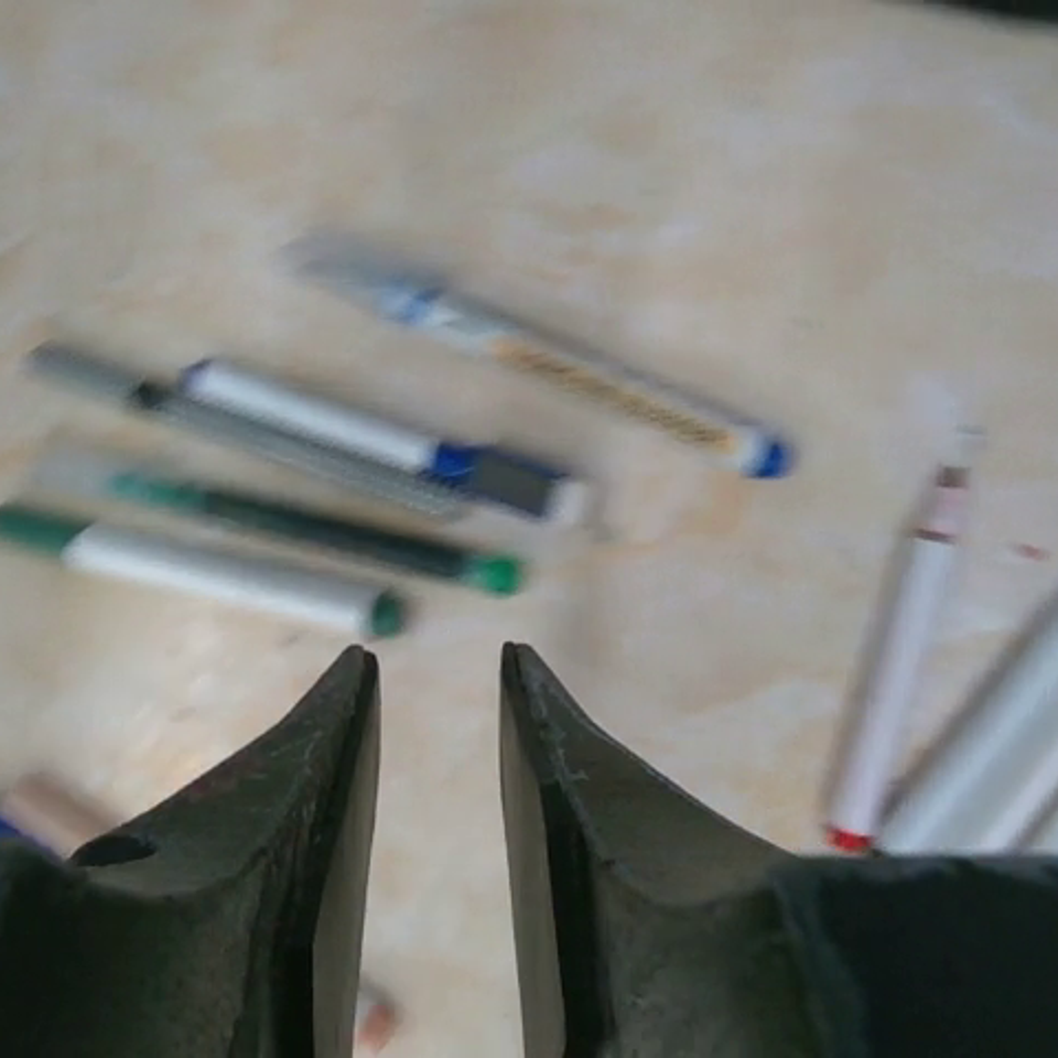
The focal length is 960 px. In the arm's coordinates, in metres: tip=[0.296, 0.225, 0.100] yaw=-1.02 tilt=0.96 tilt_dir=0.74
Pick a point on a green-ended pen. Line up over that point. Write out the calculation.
Green-ended pen: at (84, 472)
Going straight down, the gripper lands at: (537, 642)
Gap right in the picture ≈ -0.128 m
Gap up in the picture ≈ 0.046 m
Picture right, in the arm's axes = (cos(yaw), sin(yaw)) = (cos(-1.02), sin(-1.02)) = (0.523, -0.852)
Picture up, in the arm's axes = (-sin(yaw), cos(yaw)) = (0.852, 0.523)
Move = gap right · picture right + gap up · picture up = -0.128 · (0.523, -0.852) + 0.046 · (0.852, 0.523) = (-0.028, 0.133) m
New position = tip + move = (0.296, 0.225) + (-0.028, 0.133) = (0.268, 0.358) m
Length of the move = √((-0.028)² + 0.133²) = 0.136 m
Lined up before moving (within 0.02 m)? 0.136 ≥ 0.02, so no
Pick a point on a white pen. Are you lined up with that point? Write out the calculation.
White pen: at (935, 821)
Going straight down, the gripper lands at: (537, 642)
Gap right in the picture ≈ 0.089 m
Gap up in the picture ≈ -0.038 m
Picture right, in the arm's axes = (cos(yaw), sin(yaw)) = (cos(-1.02), sin(-1.02)) = (0.523, -0.852)
Picture up, in the arm's axes = (-sin(yaw), cos(yaw)) = (0.852, 0.523)
Move = gap right · picture right + gap up · picture up = 0.089 · (0.523, -0.852) + (-0.038) · (0.852, 0.523) = (0.014, -0.096) m
New position = tip + move = (0.296, 0.225) + (0.014, -0.096) = (0.310, 0.129) m
Length of the move = √(0.014² + (-0.096)²) = 0.097 m
Lined up (within 0.02 m)? 0.097 ≥ 0.02, so no
